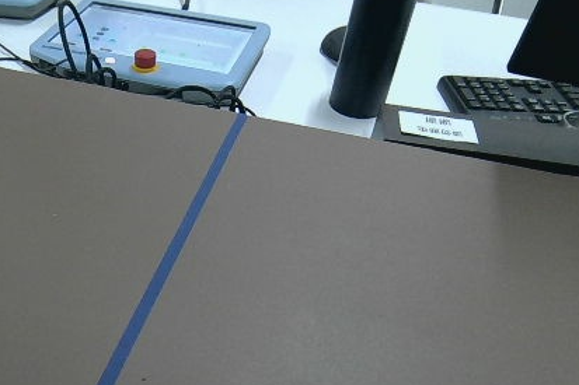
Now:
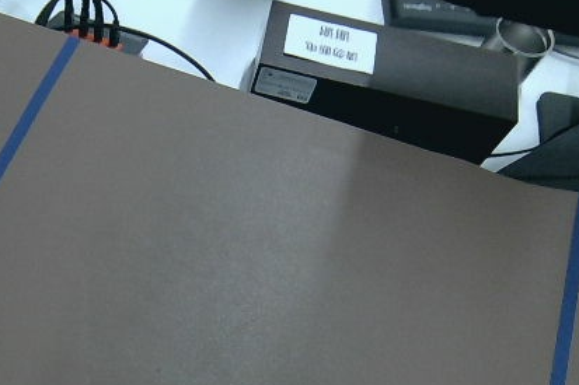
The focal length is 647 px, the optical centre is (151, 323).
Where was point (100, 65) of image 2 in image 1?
[269, 129]
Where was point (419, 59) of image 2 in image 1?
[509, 135]
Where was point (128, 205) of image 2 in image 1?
[319, 211]
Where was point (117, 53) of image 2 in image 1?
[282, 124]
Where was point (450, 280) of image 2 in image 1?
out of view
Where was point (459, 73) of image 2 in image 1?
[543, 143]
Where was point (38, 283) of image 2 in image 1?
[260, 260]
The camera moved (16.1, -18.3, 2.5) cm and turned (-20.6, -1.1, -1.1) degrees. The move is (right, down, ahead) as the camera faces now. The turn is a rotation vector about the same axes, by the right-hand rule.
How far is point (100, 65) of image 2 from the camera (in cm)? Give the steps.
Same point in image 1: (269, 129)
Lens distortion: small
With the camera's turn undone = (269, 129) rotated by (20.6, 1.1, 1.1) degrees = (314, -168)
Shift in y = -168 - 65 = -233 px
Pixels from centre = -168 - 323 = -491 px
Depth = (focal length * move down - pixels from centre * move ahead) / shift = (647 * (-18.3) - (-491) * 2.5) / (-233) = (-11840.1 - (-1227.5)) / (-233) = -10612.6 / (-233) = 45.5 cm
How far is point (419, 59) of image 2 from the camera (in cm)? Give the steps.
Same point in image 1: (509, 135)
Lens distortion: small
With the camera's turn undone = (509, 135) rotated by (20.6, 1.1, 1.1) degrees = (606, -156)
Shift in y = -156 - 59 = -215 px
Pixels from centre = -156 - 323 = -479 px
Depth = (focal length * move down - pixels from centre * move ahead) / shift = (647 * (-18.3) - (-479) * 2.5) / (-215) = (-11840.1 - (-1197.5)) / (-215) = -10642.6 / (-215) = 49.5 cm
